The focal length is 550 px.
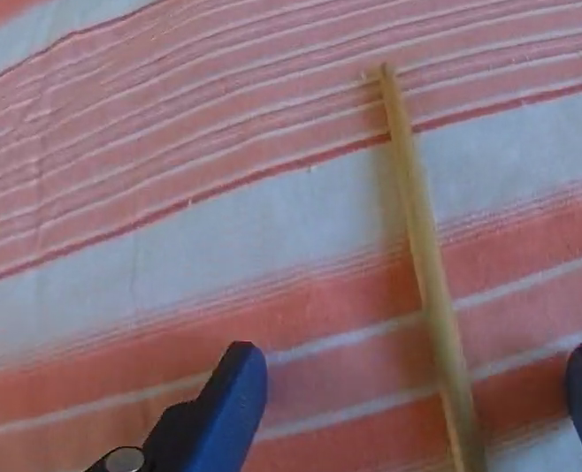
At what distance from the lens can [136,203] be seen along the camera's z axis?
14.8cm

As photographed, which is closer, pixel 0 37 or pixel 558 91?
pixel 558 91

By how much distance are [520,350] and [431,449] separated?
0.099ft

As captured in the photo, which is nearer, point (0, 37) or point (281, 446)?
point (281, 446)

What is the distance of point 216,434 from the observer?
0.092 metres

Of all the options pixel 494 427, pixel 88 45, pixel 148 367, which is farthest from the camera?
pixel 88 45

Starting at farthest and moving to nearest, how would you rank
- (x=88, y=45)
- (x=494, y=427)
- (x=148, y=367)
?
(x=88, y=45), (x=148, y=367), (x=494, y=427)

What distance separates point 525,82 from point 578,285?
57mm

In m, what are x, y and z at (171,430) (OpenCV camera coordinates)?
(-0.022, 0.034, 0.090)

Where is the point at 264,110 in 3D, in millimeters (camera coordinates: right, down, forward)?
(-8, -34, 148)

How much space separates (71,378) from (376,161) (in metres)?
0.101

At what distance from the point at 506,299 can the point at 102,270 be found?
0.105m

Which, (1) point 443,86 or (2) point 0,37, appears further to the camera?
(2) point 0,37

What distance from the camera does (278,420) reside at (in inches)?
4.78

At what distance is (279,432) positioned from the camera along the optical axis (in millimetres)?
121

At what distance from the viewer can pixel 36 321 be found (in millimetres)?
146

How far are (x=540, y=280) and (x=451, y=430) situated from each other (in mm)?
40

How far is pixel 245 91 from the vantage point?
15.1 cm

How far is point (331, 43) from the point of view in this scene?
5.90 inches

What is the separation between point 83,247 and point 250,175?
5.3 cm

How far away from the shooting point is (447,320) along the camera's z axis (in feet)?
0.390

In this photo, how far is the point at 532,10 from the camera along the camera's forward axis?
138mm

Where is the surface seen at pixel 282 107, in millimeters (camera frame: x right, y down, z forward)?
(-3, -35, 146)
